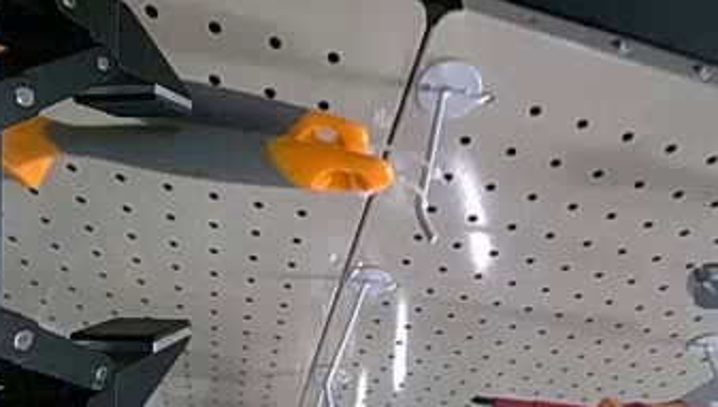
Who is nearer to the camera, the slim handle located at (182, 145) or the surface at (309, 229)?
I'd say the slim handle located at (182, 145).
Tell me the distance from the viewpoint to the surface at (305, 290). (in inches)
Estimated at 14.9in.
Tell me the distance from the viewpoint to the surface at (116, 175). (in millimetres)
The depth is 303mm.
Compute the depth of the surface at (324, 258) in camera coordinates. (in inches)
It's 13.7in away.
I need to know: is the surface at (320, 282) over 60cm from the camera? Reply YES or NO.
NO
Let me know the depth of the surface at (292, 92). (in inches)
9.9in or so.
